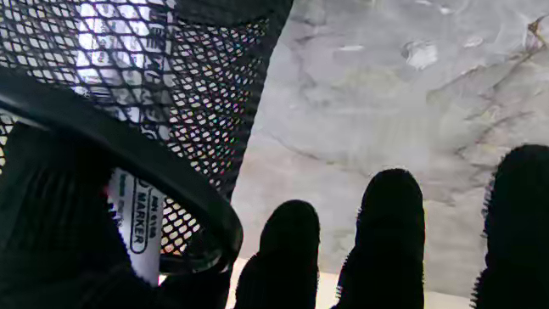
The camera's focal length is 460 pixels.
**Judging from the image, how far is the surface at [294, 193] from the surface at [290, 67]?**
The distance is about 11.9 centimetres.

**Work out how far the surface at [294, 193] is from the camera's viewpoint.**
Maybe 29.4 centimetres.

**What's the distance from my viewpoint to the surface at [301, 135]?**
Roughly 23.4 centimetres.

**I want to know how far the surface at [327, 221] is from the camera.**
It's about 31.8 centimetres away.

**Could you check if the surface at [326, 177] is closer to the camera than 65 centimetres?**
yes

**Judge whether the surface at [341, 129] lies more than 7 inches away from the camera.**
yes

